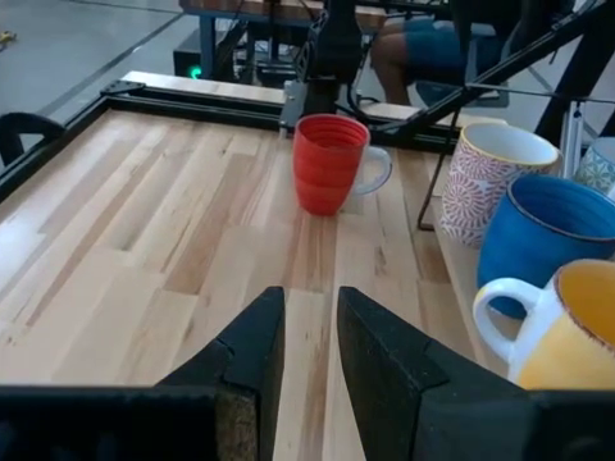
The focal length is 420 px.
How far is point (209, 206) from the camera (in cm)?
52.8
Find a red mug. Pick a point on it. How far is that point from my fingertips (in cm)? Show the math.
Where the fingertips would meet: pixel (316, 306), depth ≈ 11.0 cm
Red mug: pixel (329, 163), depth ≈ 46.2 cm
Ahead = object depth - fingertip depth = 46.2 - 11.0 = 35.2 cm
Right of the fingertips ≈ 4.7 cm
Down from the fingertips ≈ -9.8 cm
Distance = √(ahead² + right² + down²) = √(35.2² + 4.7² + (-9.8)²) = 36.8 cm
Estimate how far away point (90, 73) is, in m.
3.102
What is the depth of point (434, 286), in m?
0.447
